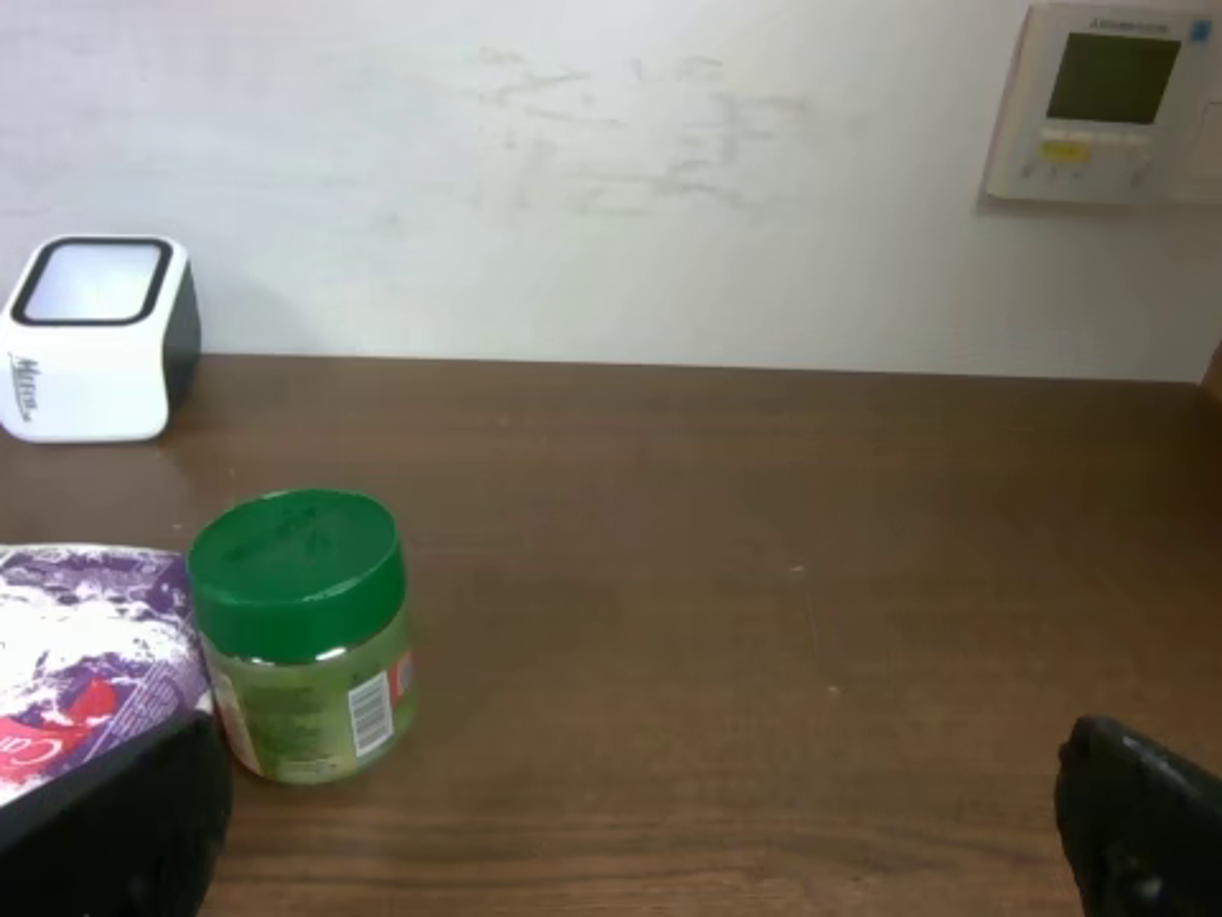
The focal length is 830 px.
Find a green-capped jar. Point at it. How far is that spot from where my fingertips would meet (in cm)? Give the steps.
Where the fingertips would meet: pixel (632, 758), depth ≈ 9.5 cm
Green-capped jar: pixel (294, 559), depth ≈ 26.4 cm
Ahead = object depth − fingertip depth = 26.4 − 9.5 = 16.9 cm
Right of the fingertips ≈ -10.9 cm
Down from the fingertips ≈ -0.2 cm
Distance = √(ahead² + right² + down²) = √(16.9² + (-10.9)² + (-0.2)²) = 20.1 cm
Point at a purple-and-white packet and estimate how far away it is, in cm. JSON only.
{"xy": [11, 650], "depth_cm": 24.9}
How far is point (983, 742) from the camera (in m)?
0.328
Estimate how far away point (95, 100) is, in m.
0.518
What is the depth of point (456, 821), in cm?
27.8
